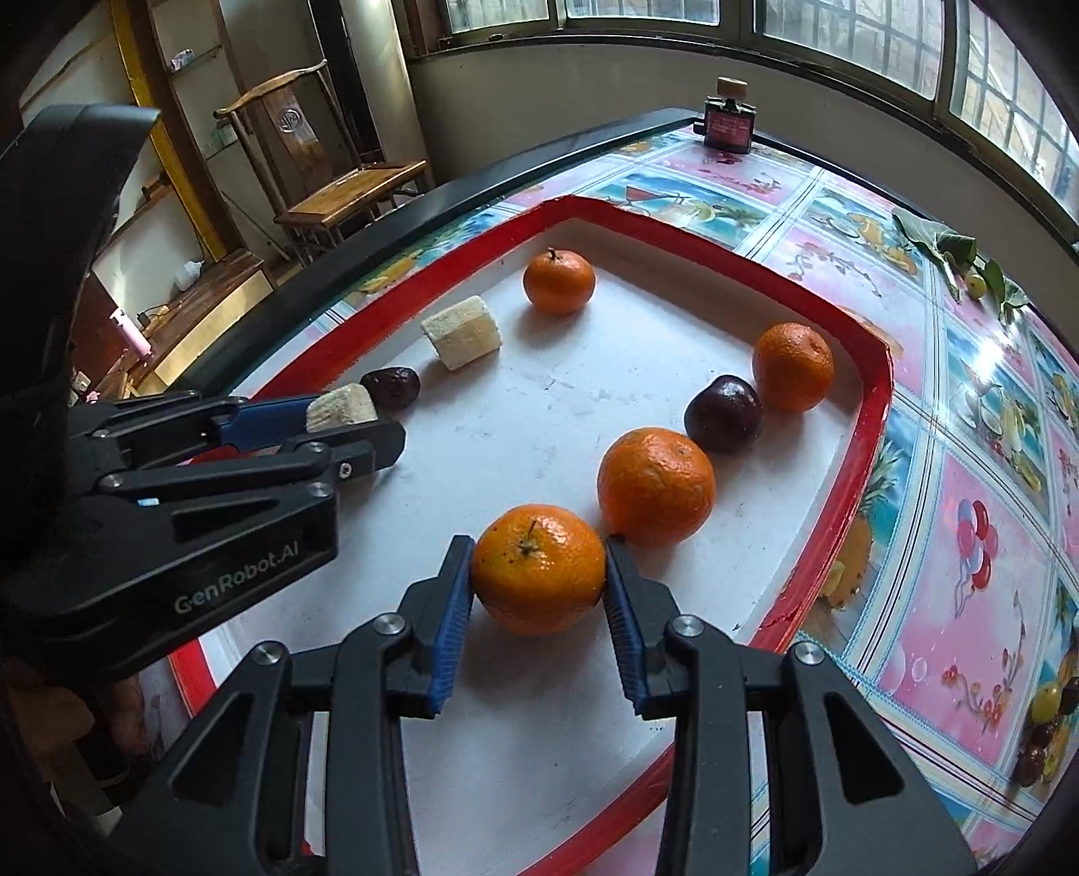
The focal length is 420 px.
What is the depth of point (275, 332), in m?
0.229
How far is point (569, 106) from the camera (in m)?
1.076
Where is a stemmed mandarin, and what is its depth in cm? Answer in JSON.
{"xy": [538, 570], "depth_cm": 9.7}
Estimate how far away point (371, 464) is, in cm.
13.3
